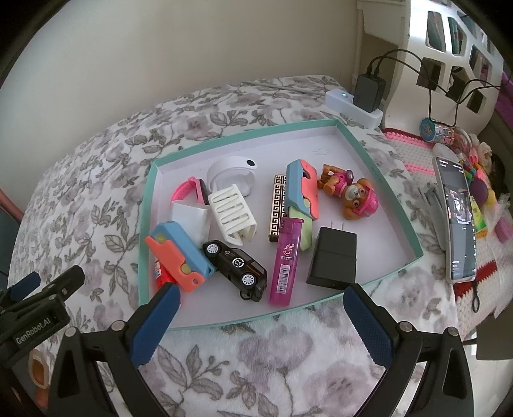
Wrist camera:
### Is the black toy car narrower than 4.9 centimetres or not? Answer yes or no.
Yes

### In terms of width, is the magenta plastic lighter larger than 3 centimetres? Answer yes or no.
No

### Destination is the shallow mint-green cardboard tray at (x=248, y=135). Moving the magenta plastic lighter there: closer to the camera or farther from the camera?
Farther

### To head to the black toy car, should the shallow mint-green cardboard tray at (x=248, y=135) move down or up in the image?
Down

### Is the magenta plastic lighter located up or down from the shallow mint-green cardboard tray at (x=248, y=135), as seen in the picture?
Down

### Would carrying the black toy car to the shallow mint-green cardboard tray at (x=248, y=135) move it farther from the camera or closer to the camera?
Farther

